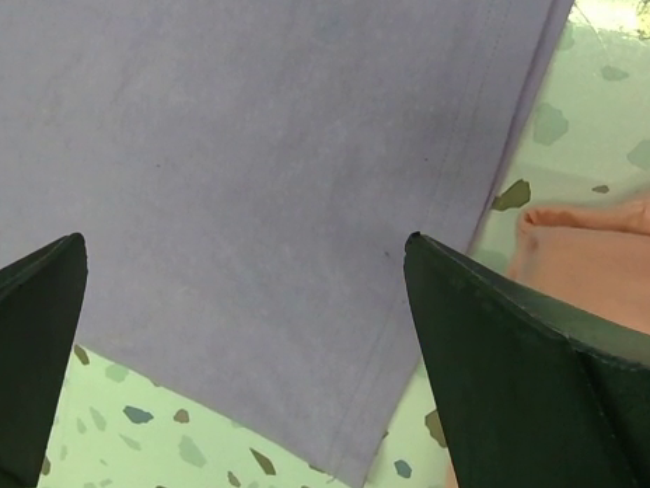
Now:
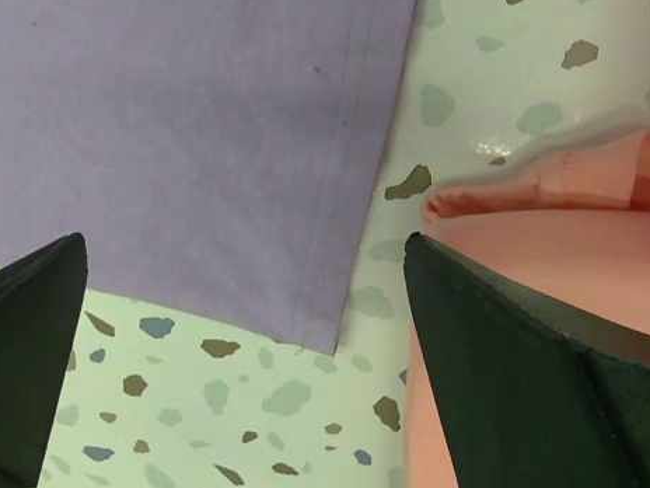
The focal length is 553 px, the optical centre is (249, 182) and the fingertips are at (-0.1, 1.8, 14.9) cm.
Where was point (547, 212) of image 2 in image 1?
[643, 237]
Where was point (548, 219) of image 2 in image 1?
[644, 243]
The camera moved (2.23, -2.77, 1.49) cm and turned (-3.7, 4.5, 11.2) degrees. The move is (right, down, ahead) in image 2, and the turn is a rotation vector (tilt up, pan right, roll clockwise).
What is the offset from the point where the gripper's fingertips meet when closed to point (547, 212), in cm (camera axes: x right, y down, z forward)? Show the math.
Same point in image 1: (643, 237)
Lens distortion: small
With the camera's turn undone = (643, 237) rotated by (3.7, -4.5, -11.2) degrees = (581, 130)
Shift in y = 130 - 212 = -82 px
Pixels from centre = 130 - 182 = -52 px
Depth = (focal length * move down - pixels from centre * move ahead) / shift = (553 * (-2.77) - (-52) * 1.49) / (-82) = (-1531.81 - (-77.48)) / (-82) = -1454.33 / (-82) = 17.7 cm
Right of the camera = (x - centre x) * depth / focal length = (547 - 249) * 17.7 / 553 = 9.5 cm
Down from the camera = (y - centre y) * depth / focal length = (212 - 182) * 17.7 / 553 = 1.0 cm
Offset = (right, down, depth) - fingertips = (9.5, 1.0, 17.7) - (-0.1, 1.8, 14.9) = (9.6, -0.8, 2.8) cm
Between the fingers? no
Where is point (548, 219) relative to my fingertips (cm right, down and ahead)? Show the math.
Same point in image 1: (644, 243)
Lens distortion: small
With the camera's turn undone = (644, 243) rotated by (3.7, -4.5, -11.2) degrees = (582, 135)
Shift in y = 135 - 219 = -84 px
Pixels from centre = 135 - 182 = -47 px
Depth = (focal length * move down - pixels from centre * move ahead) / shift = (553 * (-2.77) - (-47) * 1.49) / (-84) = (-1531.81 - (-70.03)) / (-84) = -1461.78 / (-84) = 17.4 cm
Right of the camera = (x - centre x) * depth / focal length = (548 - 249) * 17.4 / 553 = 9.4 cm
Down from the camera = (y - centre y) * depth / focal length = (219 - 182) * 17.4 / 553 = 1.2 cm
Offset = (right, down, depth) - fingertips = (9.4, 1.2, 17.4) - (-0.1, 1.8, 14.9) = (9.5, -0.6, 2.5) cm
Between the fingers? no
